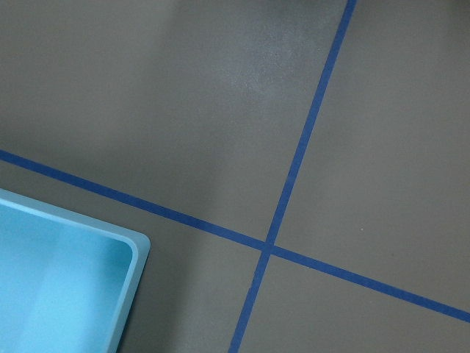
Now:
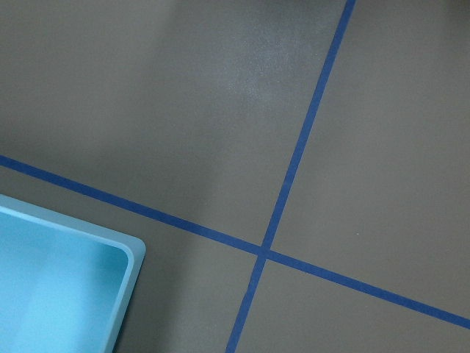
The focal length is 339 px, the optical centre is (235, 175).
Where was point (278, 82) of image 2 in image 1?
[281, 78]
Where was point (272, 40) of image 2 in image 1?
[275, 36]
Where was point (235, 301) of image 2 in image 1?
[239, 295]
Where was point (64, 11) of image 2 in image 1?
[67, 8]
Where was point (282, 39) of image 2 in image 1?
[285, 34]
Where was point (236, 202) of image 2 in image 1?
[240, 197]
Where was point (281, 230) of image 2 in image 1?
[285, 225]
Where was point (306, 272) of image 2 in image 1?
[310, 267]
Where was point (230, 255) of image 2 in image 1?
[234, 250]
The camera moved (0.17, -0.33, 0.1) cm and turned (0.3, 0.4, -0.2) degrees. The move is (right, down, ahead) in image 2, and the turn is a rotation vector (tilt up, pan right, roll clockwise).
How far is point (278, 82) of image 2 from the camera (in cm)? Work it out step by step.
Match in image 1: (281, 78)
Lens distortion: small
Without the rotation = (281, 78) rotated by (-0.3, -0.4, 0.2) degrees = (279, 80)
Shift in y = 80 − 82 = -2 px, too small to triangulate
Depth by eye ≈ 38.1 cm
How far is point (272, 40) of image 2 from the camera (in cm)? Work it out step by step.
Match in image 1: (275, 36)
Lens distortion: small
Without the rotation = (275, 36) rotated by (-0.3, -0.4, 0.2) degrees = (273, 38)
Shift in y = 38 − 40 = -2 px, too small to triangulate
Depth by eye ≈ 38.4 cm
